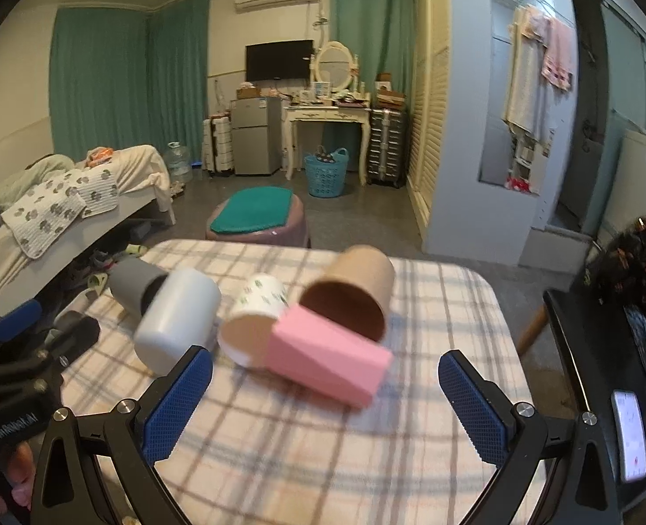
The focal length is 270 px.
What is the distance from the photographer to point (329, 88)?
221.6 centimetres

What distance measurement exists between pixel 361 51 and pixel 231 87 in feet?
4.739

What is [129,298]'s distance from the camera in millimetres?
256

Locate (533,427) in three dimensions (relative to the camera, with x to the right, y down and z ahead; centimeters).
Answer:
(5.9, 4.6, 4.8)

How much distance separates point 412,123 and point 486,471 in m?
2.548

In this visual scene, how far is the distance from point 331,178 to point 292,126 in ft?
2.514

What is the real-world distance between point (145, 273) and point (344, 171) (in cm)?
190.5

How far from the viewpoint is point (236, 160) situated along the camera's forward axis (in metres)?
2.547

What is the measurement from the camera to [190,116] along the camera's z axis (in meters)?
2.749

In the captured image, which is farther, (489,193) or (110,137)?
(110,137)

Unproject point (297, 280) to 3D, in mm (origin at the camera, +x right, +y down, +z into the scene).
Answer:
(-35, 24, 366)

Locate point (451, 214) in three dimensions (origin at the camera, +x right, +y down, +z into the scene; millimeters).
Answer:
(645, -243, 1251)

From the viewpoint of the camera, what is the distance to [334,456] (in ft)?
0.569

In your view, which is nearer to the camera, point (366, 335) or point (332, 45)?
point (366, 335)

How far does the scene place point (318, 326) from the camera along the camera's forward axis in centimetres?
21.8

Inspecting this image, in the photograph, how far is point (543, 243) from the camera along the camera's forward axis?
1.203m

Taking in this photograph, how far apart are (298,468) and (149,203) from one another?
1.884 m

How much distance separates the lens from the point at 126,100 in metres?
2.215

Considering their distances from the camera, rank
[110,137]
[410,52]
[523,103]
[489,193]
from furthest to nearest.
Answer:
[110,137]
[410,52]
[489,193]
[523,103]

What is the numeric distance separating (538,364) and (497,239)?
73.5 cm

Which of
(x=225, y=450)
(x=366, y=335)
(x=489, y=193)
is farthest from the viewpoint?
(x=489, y=193)

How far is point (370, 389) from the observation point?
0.186 metres

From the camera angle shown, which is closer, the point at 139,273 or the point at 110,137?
the point at 139,273
